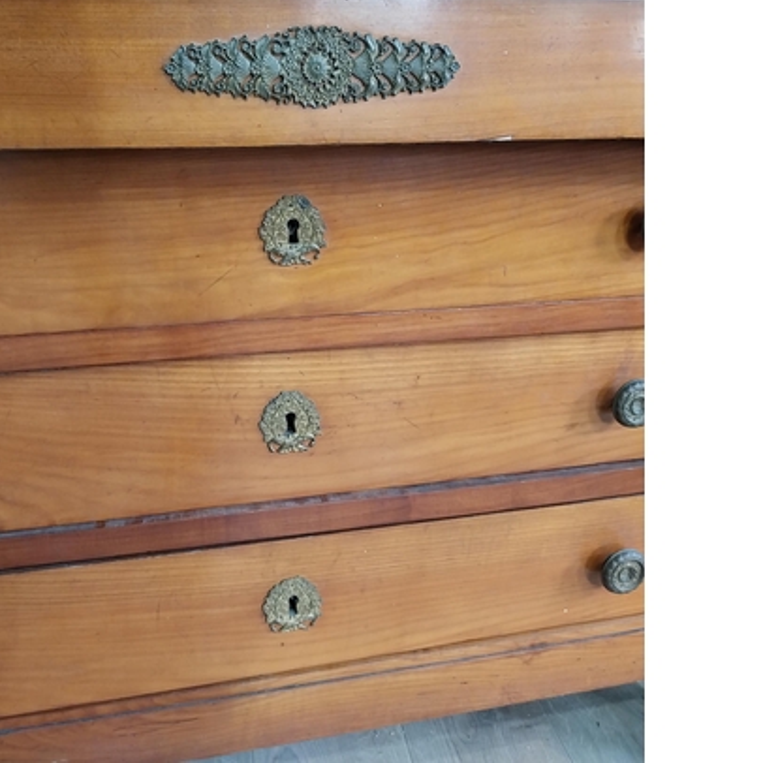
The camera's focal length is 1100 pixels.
Measured from the camera, the spot at pixel 123,621 is 44.2 inches away.
Measured point to point, the drawer at 230,600 and the brass hardware at 311,68 are 21.8 inches apart.
The range from the camera to the wooden drawer front at 224,265 is 42.4 inches.
The drawer at 230,600 is at a depth of 45.2 inches.
In camera coordinates, the brass hardware at 311,68 has a depth of 38.6 inches.
The vector from the wooden drawer front at 224,265 to the chest of drawers at 284,337 has a length of 3.8 inches.
The spot at pixel 374,626 lies at roughly 47.0 inches from the camera.
